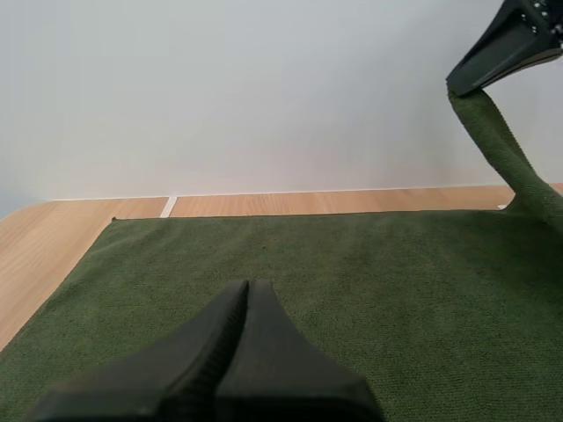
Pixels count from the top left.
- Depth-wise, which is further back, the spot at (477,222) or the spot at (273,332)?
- The spot at (477,222)
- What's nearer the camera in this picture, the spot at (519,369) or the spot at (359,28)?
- The spot at (519,369)
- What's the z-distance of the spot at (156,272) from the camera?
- About 34.3 cm
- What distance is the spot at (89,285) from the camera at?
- About 32.7 cm
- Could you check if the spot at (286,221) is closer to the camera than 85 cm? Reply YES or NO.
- YES
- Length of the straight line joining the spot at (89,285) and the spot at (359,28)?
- About 39.8 cm
